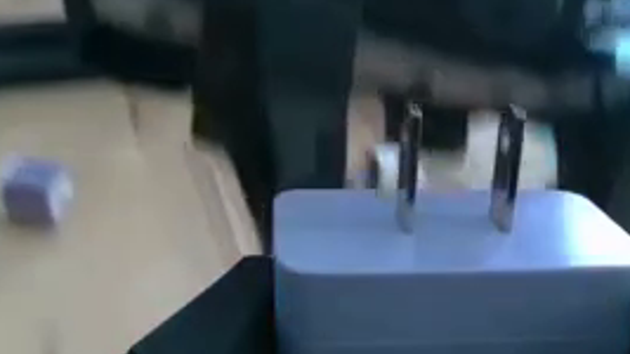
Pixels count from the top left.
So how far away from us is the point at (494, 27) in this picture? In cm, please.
Around 17.1 cm.
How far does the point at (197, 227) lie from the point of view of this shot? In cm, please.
Around 47.6 cm.
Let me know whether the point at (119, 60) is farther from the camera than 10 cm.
Yes.
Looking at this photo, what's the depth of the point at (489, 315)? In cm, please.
Around 8.8 cm.
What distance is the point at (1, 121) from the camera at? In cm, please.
Around 54.9 cm.
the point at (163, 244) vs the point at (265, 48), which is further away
The point at (163, 244).
